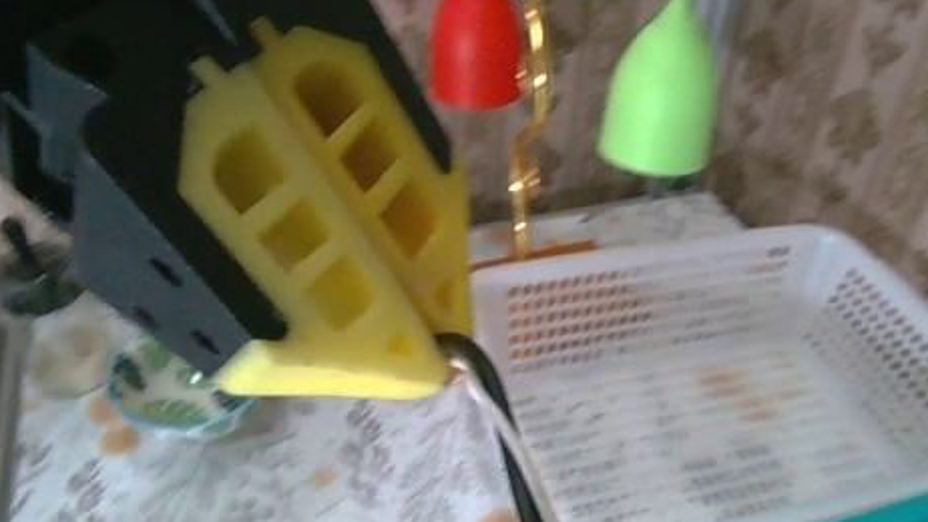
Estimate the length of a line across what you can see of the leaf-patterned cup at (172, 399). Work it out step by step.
True size ~ 10.3 cm
Opposite edges: (111, 363), (227, 432)
Apparent size = sqrt((227 - 111)**2 + (432 - 363)**2) = 135 px
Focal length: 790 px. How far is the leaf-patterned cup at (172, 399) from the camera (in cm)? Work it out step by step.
Distance = focal length * true size / apparent size = 790 * 10.3 / 135 = 60.3 cm
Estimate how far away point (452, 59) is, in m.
0.65
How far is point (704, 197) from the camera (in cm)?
89.5
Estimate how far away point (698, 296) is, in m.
0.66
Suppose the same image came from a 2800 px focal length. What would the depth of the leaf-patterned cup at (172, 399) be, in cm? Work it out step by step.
Distance = focal length * true size / apparent size = 2800 * 10.3 / 135 = 213.6 cm
